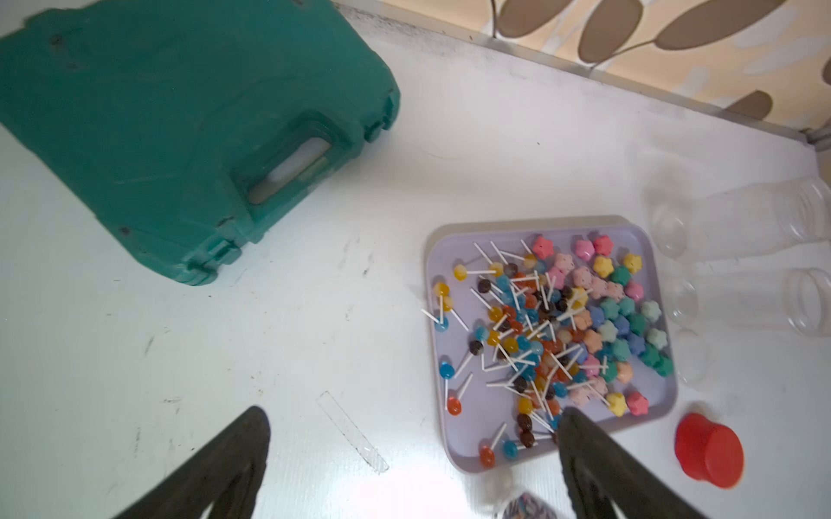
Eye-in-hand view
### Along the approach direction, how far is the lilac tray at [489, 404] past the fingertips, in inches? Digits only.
5.6

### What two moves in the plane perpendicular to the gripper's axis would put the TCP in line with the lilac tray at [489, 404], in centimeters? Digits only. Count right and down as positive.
[+7.7, +17.4]

